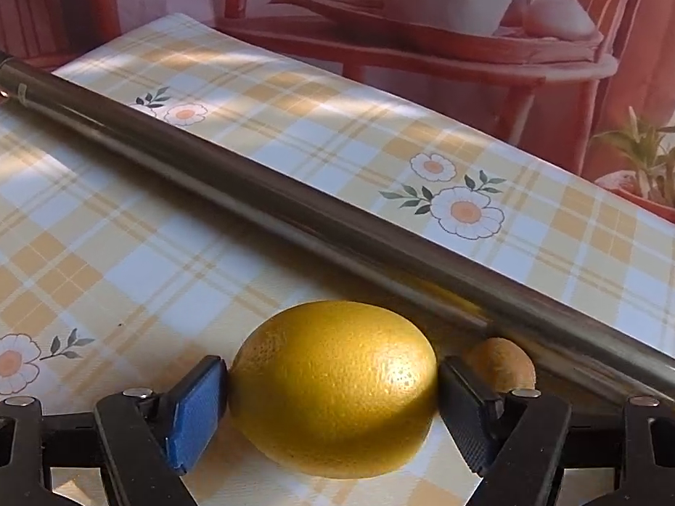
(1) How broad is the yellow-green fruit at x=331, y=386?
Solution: 5.2 cm
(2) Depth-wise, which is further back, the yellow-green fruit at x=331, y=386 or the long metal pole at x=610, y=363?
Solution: The long metal pole
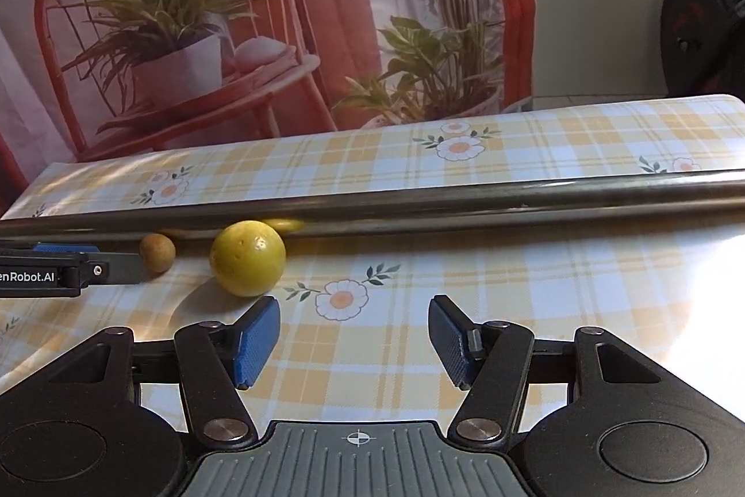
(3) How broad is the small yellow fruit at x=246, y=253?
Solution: 4.7 cm
